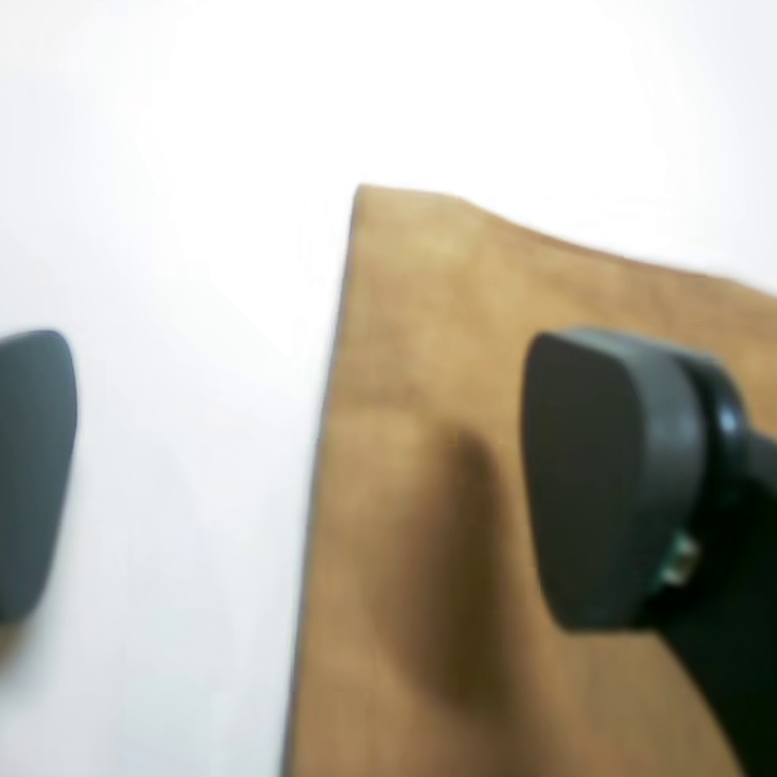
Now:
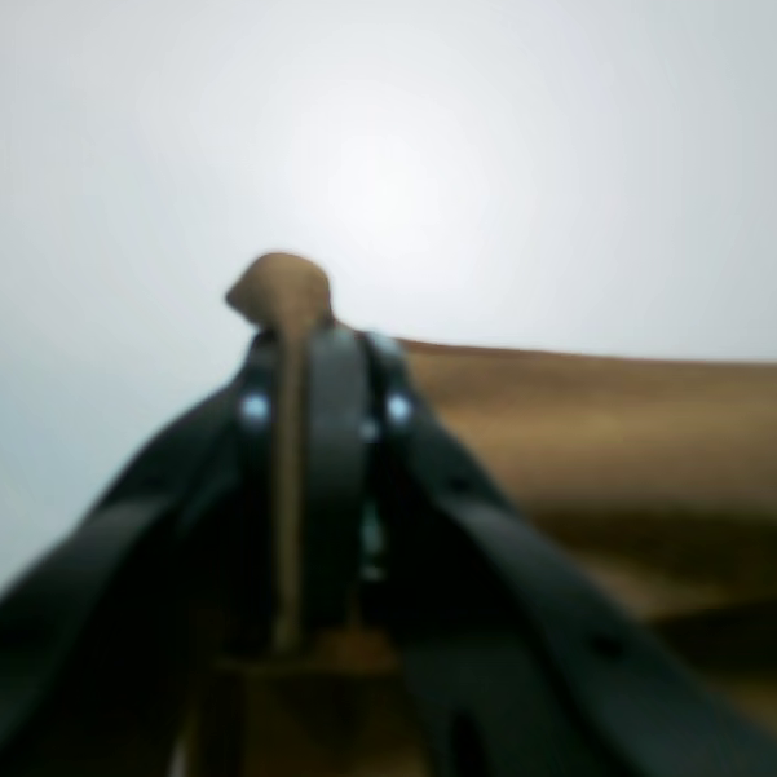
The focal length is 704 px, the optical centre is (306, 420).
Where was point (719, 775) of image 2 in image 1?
on the gripper
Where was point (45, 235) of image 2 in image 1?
[97, 363]
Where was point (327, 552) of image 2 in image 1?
moved
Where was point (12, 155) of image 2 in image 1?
[56, 241]
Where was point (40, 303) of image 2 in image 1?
[85, 458]
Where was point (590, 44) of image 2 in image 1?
out of view
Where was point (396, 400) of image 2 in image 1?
moved
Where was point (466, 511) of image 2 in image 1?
on the gripper
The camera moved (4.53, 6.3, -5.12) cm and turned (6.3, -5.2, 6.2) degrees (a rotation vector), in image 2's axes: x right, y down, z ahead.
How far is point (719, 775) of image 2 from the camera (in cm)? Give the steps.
In image 1: it moves with the camera, so can't triangulate
Depth ≈ 5.1 cm
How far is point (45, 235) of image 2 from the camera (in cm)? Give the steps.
In image 1: (97, 363)
Lens distortion: small
Without the rotation = (97, 363) rotated by (-6.3, 5.2, -6.2) degrees = (164, 460)
Shift in y = 460 − 235 = 225 px
Pixels from centre = 460 − 420 = 40 px
Depth = (focal length × move down − pixels from centre × move ahead) / shift = (704 × 6.3 − 40 × (-5.12)) / 225 = (4435.2 − (-204.8)) / 225 = 4640 / 225 = 20.6 cm
